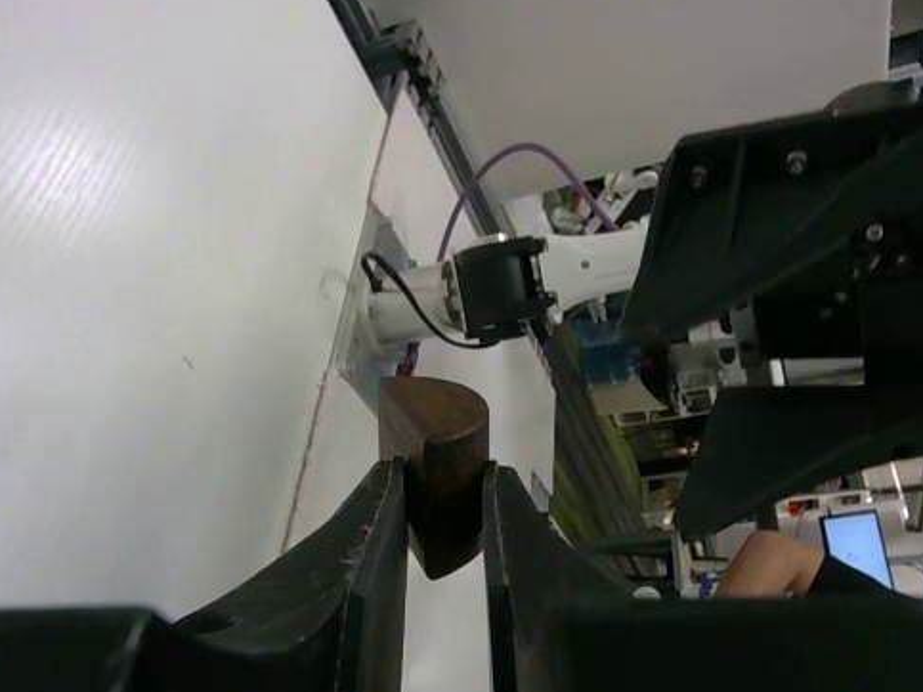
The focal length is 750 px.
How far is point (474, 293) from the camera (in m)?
0.625
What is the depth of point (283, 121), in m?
0.597
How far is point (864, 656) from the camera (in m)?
0.032
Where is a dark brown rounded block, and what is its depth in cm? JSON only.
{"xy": [430, 421], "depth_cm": 14.2}
